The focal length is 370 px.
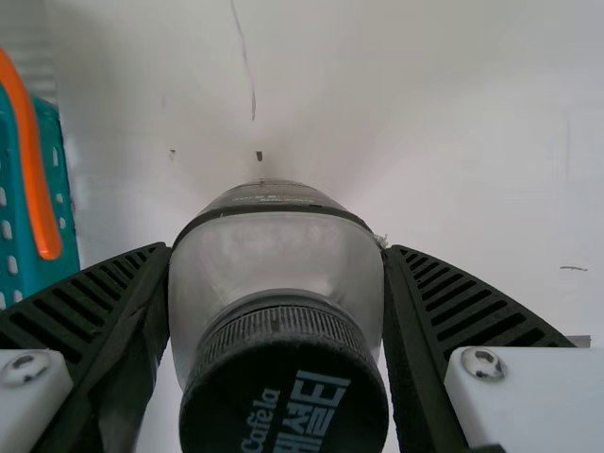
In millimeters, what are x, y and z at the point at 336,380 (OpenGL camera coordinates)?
(7, -34, -77)

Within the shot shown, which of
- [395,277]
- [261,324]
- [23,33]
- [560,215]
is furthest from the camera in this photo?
[560,215]

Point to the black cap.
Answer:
(283, 396)

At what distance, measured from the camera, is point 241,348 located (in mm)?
74

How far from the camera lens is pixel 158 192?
250 millimetres

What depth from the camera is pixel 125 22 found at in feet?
0.768

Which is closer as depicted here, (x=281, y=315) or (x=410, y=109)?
(x=281, y=315)

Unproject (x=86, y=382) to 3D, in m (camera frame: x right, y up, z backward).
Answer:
(-0.041, -0.031, -0.069)

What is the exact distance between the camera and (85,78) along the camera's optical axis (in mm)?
236

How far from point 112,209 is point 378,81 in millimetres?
203

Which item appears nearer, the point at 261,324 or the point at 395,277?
the point at 261,324

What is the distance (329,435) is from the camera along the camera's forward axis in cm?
8.1

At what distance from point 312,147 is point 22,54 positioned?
19.5 cm

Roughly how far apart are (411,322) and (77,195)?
0.242 metres

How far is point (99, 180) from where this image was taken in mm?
246

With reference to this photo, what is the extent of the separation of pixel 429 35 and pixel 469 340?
240mm

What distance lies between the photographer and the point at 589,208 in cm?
28.3

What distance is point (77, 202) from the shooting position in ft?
0.808
